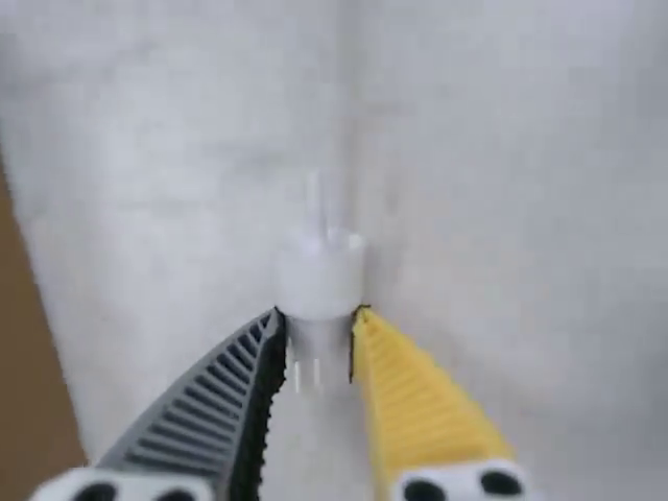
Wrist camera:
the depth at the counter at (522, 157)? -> approx. 12.5 cm
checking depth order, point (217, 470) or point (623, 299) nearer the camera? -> point (217, 470)
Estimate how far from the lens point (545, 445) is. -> approx. 14.5 cm
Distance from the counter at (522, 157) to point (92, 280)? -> approx. 13.7 cm
